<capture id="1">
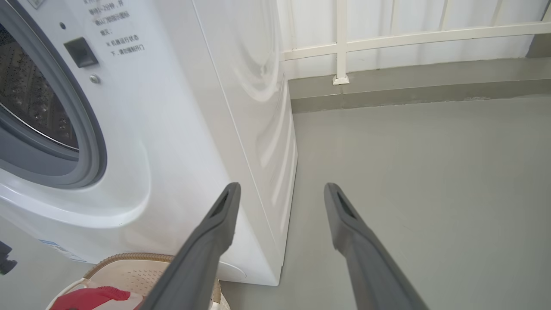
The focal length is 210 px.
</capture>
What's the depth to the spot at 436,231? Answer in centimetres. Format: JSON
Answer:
{"answer_cm": 48.7}
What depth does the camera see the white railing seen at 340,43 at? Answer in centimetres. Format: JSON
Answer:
{"answer_cm": 95.5}
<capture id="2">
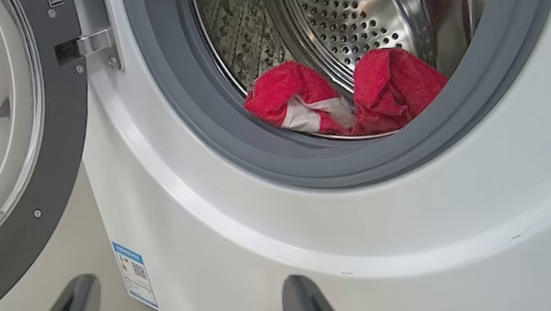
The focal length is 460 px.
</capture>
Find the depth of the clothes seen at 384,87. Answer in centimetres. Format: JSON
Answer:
{"answer_cm": 45.2}
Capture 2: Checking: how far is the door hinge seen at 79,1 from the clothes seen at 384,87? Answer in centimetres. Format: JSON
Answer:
{"answer_cm": 30.1}
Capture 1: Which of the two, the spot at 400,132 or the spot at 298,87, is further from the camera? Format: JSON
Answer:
{"answer": "spot at 298,87"}
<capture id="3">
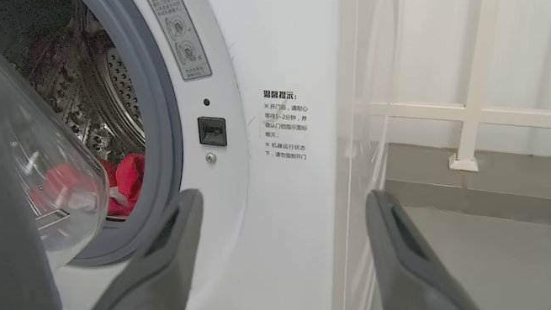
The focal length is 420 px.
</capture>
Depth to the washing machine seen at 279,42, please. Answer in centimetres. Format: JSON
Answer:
{"answer_cm": 25.5}
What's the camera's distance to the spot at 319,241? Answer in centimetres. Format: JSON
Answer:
{"answer_cm": 29.9}
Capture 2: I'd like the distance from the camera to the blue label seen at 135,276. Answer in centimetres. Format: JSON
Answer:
{"answer_cm": 66.6}
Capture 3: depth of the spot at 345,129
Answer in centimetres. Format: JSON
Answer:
{"answer_cm": 28.1}
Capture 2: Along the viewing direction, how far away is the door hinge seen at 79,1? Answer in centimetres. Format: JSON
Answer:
{"answer_cm": 46.2}
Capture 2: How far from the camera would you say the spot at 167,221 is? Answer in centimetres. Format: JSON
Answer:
{"answer_cm": 54.9}
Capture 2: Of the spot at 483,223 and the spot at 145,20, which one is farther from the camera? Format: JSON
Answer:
{"answer": "spot at 145,20"}
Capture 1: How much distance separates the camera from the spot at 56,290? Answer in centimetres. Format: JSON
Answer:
{"answer_cm": 53.8}
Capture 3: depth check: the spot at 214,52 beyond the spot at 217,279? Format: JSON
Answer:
{"answer": false}
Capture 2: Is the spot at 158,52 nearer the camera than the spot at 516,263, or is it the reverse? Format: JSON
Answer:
{"answer": "spot at 516,263"}
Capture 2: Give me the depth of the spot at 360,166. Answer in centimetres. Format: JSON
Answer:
{"answer_cm": 39.4}
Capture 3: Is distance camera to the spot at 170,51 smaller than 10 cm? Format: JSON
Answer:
{"answer": false}
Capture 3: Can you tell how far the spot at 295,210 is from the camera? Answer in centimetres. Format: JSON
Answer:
{"answer_cm": 29.6}
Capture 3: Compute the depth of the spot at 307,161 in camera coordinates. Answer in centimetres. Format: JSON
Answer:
{"answer_cm": 27.8}
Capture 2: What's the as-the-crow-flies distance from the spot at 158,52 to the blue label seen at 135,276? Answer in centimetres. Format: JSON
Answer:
{"answer_cm": 36.0}
